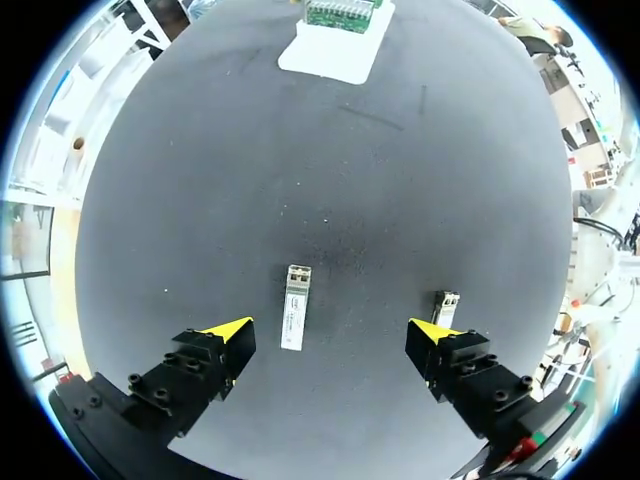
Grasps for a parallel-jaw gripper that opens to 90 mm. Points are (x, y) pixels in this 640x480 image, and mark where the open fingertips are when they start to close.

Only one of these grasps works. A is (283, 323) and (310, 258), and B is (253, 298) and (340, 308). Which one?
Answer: B

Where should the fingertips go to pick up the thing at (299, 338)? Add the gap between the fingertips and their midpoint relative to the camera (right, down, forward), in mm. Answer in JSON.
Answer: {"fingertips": [[268, 305], [322, 313]], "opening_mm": 36, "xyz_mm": [-23, 43, 132]}

